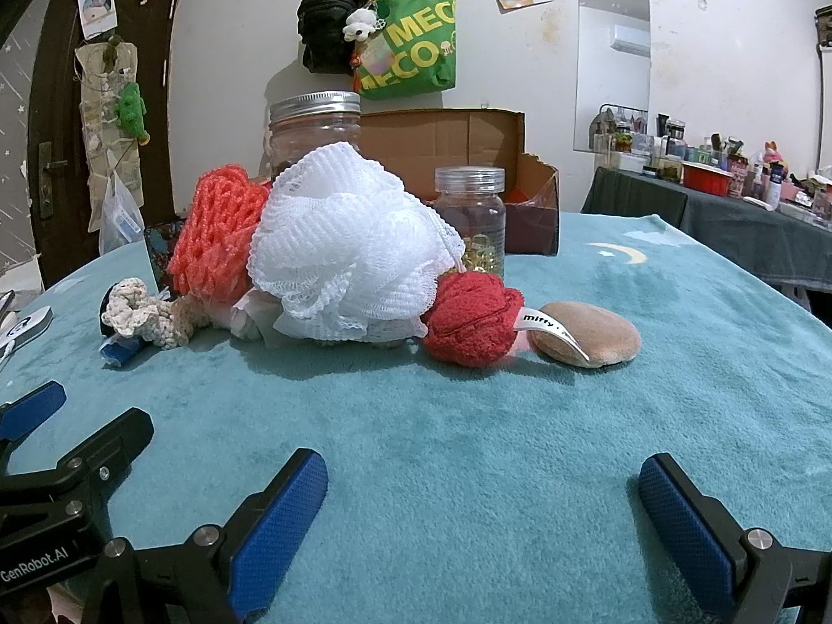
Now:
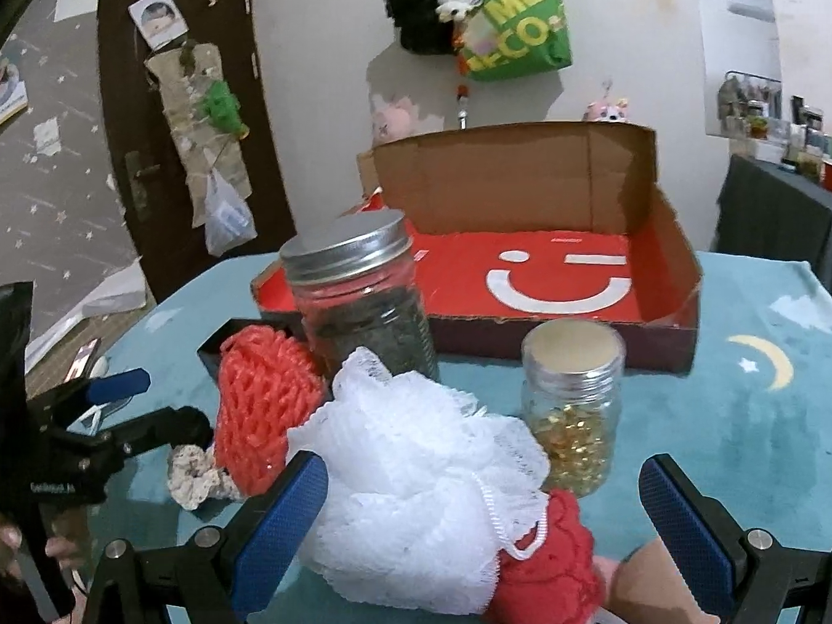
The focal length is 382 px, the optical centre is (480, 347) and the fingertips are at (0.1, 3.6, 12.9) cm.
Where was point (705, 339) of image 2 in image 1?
[568, 243]
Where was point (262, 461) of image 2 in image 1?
[224, 248]
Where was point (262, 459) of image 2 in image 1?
[224, 247]
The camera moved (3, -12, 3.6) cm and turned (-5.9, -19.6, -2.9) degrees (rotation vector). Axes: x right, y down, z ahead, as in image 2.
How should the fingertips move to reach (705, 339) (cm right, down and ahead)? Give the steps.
Same point in image 1: (568, 243)
Lens distortion: large, but it mostly cancels out here
Corrected for the turn = (568, 243) rotated by (5.9, 19.6, 2.9) degrees = (739, 187)
Shift in y = 187 - 339 = -152 px
Pixels from centre = 187 - 347 = -160 px
Depth = (focal length × move down - pixels from centre × move ahead) / shift = (382 × (-12) - (-160) × 3.6) / (-152) = (-4584 - (-576)) / (-152) = -4008 / (-152) = 26.4 cm
Right of the camera ≈ 17.8 cm
Down from the camera ≈ -0.7 cm
From the fingertips = (right, down, depth) - fingertips = (17.8, -0.7, 26.4) - (0.1, 3.6, 12.9) = (17.7, -4.3, 13.5) cm
Would the fingertips close on that exact spot? no
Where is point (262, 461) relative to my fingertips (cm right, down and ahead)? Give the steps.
Same point in image 1: (224, 248)
Lens distortion: too large to triangulate
Depth ≈ 14.1 cm
Right of the camera ≈ -9.5 cm
Down from the camera ≈ 4.9 cm
From the fingertips = (right, down, depth) - fingertips = (-9.5, 4.9, 14.1) - (0.1, 3.6, 12.9) = (-9.6, 1.3, 1.2) cm
Would the fingertips close on that exact spot? no
